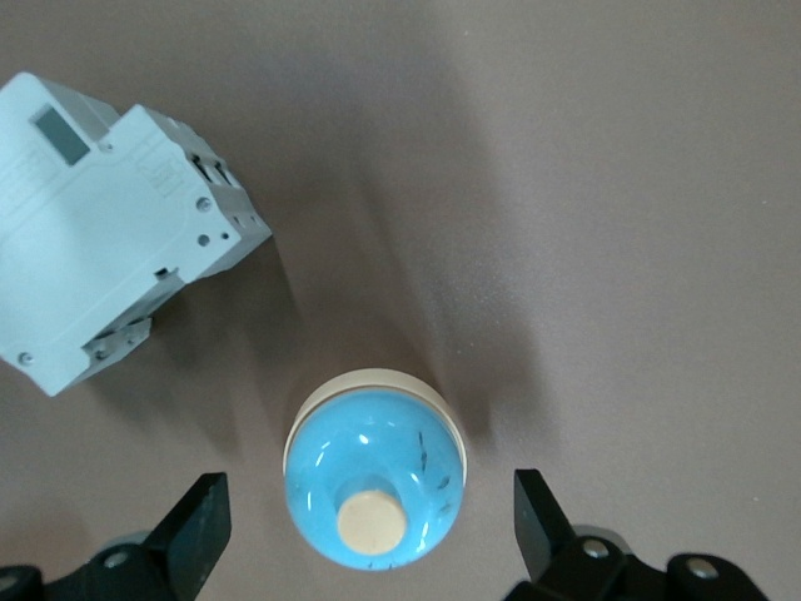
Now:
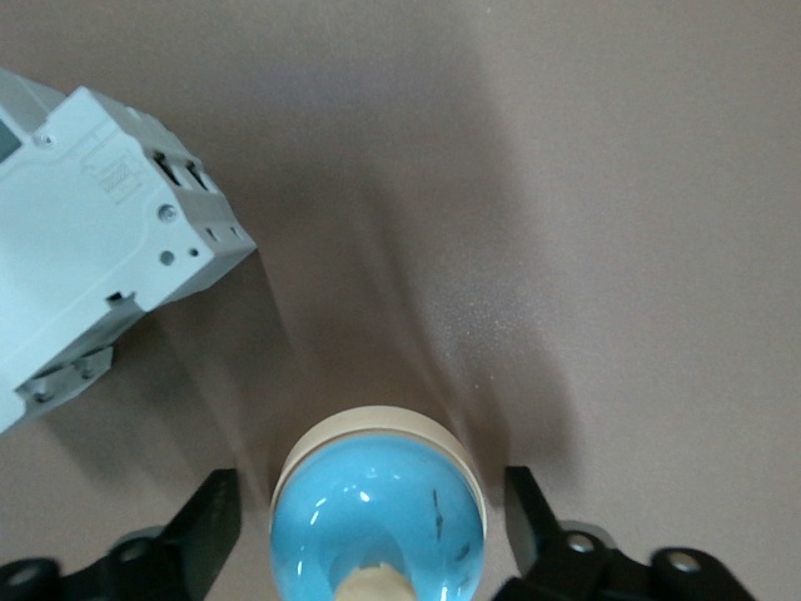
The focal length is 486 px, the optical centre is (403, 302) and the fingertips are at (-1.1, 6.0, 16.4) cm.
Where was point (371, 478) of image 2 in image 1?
[368, 424]
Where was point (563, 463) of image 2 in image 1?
[534, 418]
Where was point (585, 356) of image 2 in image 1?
[551, 326]
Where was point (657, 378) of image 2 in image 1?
[614, 345]
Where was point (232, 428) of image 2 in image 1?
[251, 387]
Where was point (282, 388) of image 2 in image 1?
[294, 353]
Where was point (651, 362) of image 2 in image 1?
[608, 331]
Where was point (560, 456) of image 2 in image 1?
[530, 411]
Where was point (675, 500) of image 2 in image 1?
[630, 450]
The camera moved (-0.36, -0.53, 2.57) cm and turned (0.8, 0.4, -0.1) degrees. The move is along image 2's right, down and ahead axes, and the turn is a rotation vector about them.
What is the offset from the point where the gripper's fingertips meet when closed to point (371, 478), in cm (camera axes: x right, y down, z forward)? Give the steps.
Match in image 1: (368, 424)
Lens distortion: small
Without the rotation = (368, 424) rotated by (-0.8, -0.4, 0.1) degrees = (364, 431)
Parallax in y = 431 - 478 = -47 px
Pixels from centre = 431 - 302 = 129 px
Depth = (focal length * move down - pixels from centre * move ahead) / parallax = (486 * (-0.53) - 129 * 2.57) / (-47) = (-257.58 - 331.53) / (-47) = -589.11 / (-47) = 12.5 cm
Right of the camera = (x - centre x) * depth / focal length = (371 - 403) * 12.5 / 486 = -0.8 cm
Down from the camera = (y - centre y) * depth / focal length = (478 - 302) * 12.5 / 486 = 4.5 cm
Offset = (right, down, depth) - fingertips = (-0.8, 4.5, 12.5) - (-1.1, 6.0, 16.4) = (0.3, -1.5, -3.9) cm
If I closed now, would that point be between the fingertips? no
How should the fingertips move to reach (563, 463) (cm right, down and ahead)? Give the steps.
Match in image 1: (534, 418)
Lens distortion: small
Without the rotation = (534, 418) rotated by (-0.8, -0.4, 0.1) degrees = (531, 425)
Parallax in y = 425 - 463 = -38 px
Pixels from centre = 425 - 302 = 123 px
Depth = (focal length * move down - pixels from centre * move ahead) / parallax = (486 * (-0.53) - 123 * 2.57) / (-38) = (-257.58 - 316.11) / (-38) = -573.69 / (-38) = 15.1 cm
Right of the camera = (x - centre x) * depth / focal length = (563 - 403) * 15.1 / 486 = 5.0 cm
Down from the camera = (y - centre y) * depth / focal length = (463 - 302) * 15.1 / 486 = 5.0 cm
Offset = (right, down, depth) - fingertips = (5.0, 5.0, 15.1) - (-1.1, 6.0, 16.4) = (6.1, -1.0, -1.3) cm
If I closed now, would that point be between the fingertips? no
